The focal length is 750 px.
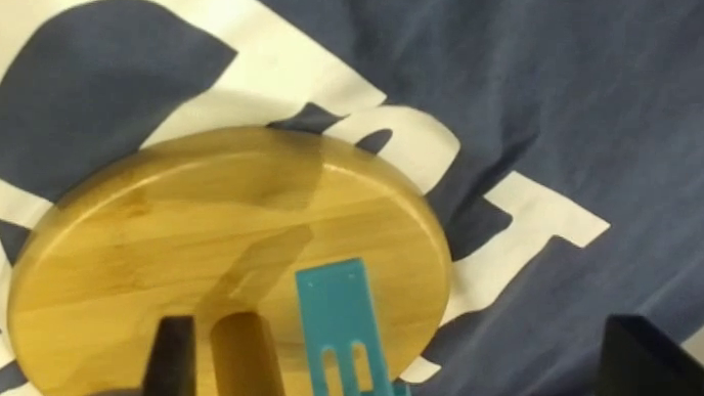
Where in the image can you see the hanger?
[163, 232]

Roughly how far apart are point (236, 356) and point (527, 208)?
116 mm

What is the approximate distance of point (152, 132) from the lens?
221 millimetres

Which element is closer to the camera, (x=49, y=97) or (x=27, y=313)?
(x=49, y=97)

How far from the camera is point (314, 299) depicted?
23.0 centimetres

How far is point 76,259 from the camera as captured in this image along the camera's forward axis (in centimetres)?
23.2

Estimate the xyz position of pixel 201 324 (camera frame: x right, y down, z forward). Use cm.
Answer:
(-5.4, 4.6, 26.4)

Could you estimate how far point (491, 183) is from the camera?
0.871 ft

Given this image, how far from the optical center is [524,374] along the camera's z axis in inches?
13.80

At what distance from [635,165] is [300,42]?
0.135 meters

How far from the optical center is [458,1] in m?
0.219

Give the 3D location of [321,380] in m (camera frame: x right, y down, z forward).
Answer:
(-0.009, 0.054, 0.219)

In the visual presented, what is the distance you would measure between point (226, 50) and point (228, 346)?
104 mm

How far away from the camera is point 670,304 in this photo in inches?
13.34

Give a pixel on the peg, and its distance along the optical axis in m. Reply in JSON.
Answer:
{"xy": [338, 315], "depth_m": 0.226}

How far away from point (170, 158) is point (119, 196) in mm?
20

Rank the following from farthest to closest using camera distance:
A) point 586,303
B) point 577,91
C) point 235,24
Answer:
1. point 586,303
2. point 577,91
3. point 235,24

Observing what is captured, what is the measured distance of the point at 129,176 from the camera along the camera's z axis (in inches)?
8.69

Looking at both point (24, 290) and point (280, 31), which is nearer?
point (280, 31)
